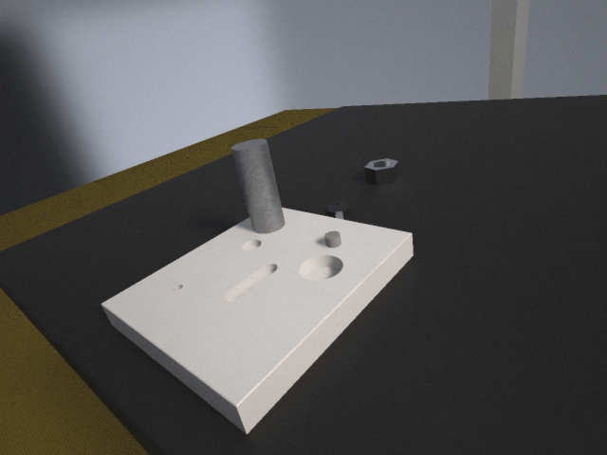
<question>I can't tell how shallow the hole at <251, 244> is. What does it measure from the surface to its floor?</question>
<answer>0.2 in</answer>
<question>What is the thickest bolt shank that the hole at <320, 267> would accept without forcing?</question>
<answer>1.1 in</answer>
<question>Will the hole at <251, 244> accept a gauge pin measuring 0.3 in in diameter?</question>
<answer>yes</answer>
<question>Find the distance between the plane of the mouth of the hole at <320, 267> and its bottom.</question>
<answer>0.4 in</answer>
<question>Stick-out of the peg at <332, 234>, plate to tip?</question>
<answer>0.3 in</answer>
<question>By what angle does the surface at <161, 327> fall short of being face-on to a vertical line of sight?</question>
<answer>0 degrees</answer>
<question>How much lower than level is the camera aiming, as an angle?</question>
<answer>26 degrees</answer>
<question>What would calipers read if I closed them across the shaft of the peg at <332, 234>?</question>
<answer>0.4 in</answer>
